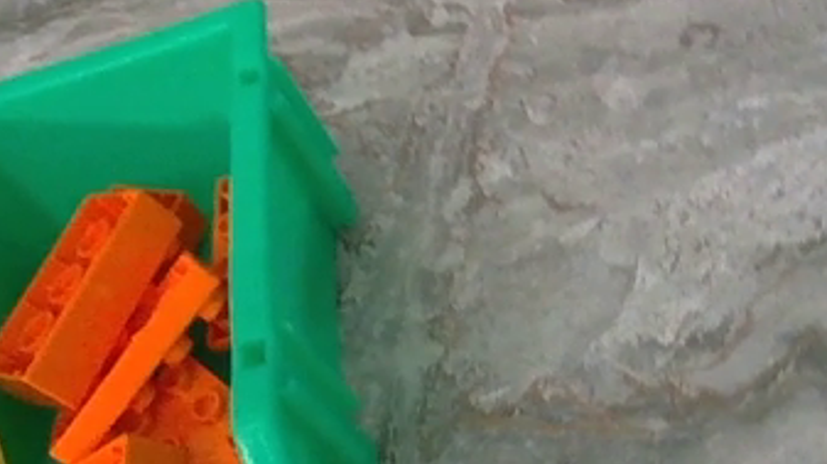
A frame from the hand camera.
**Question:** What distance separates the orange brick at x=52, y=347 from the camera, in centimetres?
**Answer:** 27.0 centimetres

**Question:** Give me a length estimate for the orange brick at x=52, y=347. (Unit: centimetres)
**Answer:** 6.7 centimetres

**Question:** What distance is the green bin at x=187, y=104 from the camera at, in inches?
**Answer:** 12.2 inches

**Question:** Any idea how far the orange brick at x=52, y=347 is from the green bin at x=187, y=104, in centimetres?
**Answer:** 8.4 centimetres

